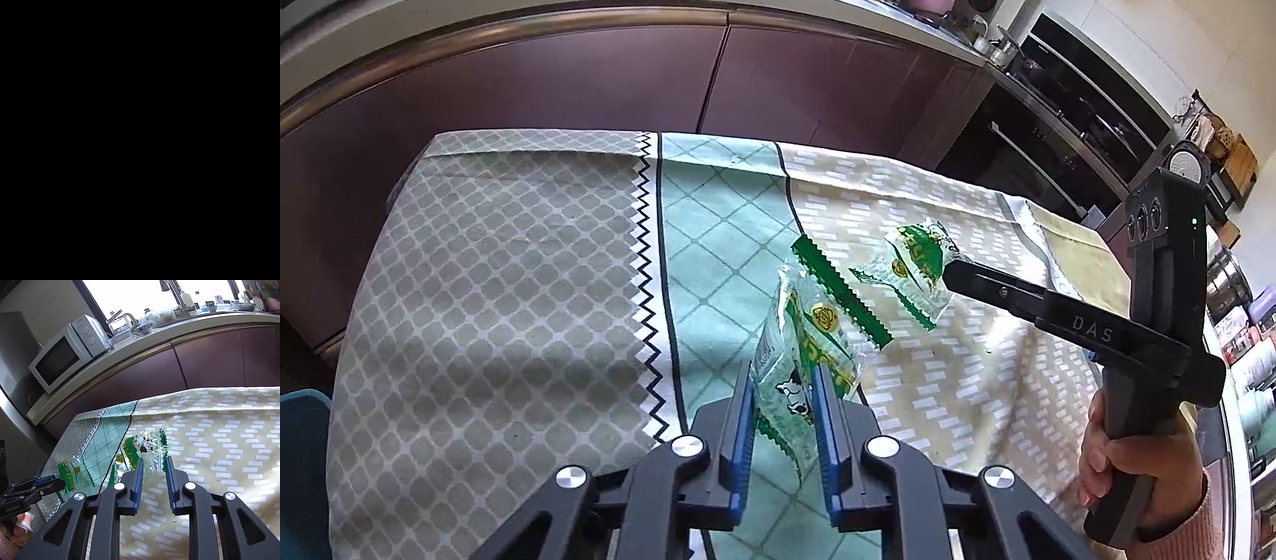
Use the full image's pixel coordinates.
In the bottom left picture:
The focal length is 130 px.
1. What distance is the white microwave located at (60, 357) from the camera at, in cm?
Around 56.7 centimetres.
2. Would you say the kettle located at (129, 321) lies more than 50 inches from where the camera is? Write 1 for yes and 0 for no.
0
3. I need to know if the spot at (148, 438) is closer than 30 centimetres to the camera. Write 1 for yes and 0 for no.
1
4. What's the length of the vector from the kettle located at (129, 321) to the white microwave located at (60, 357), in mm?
Around 508 millimetres.
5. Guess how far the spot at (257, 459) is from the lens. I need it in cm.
Around 9.0 centimetres.
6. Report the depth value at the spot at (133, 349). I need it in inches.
Around 16.7 inches.
